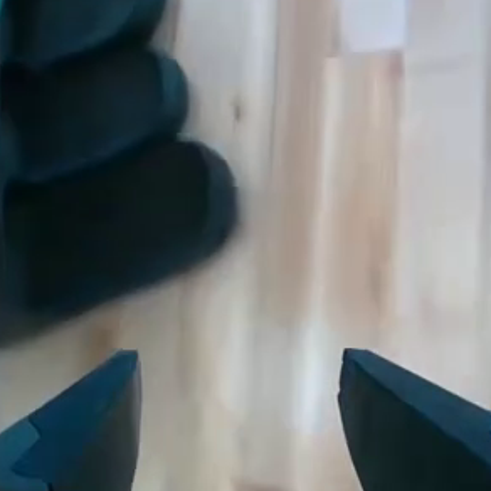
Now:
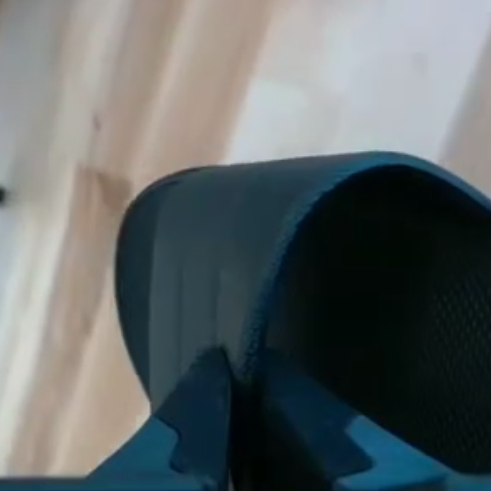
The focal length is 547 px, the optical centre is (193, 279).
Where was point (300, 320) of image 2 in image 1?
out of view
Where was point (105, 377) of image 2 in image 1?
out of view
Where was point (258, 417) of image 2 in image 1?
on the gripper
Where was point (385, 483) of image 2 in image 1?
on the gripper
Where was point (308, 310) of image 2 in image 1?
out of view
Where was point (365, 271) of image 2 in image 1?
out of view
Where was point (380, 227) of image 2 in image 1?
out of view
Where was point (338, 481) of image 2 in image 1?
on the gripper
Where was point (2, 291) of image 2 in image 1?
out of view
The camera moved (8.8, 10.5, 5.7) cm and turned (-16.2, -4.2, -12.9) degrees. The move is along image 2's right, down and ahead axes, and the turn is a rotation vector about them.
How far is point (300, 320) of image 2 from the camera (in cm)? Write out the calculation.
Match in image 1: out of view, so can't triangulate
Estimated depth: about 14.4 cm
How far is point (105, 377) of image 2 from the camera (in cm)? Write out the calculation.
Match in image 1: out of view, so can't triangulate
Estimated depth: about 27.9 cm
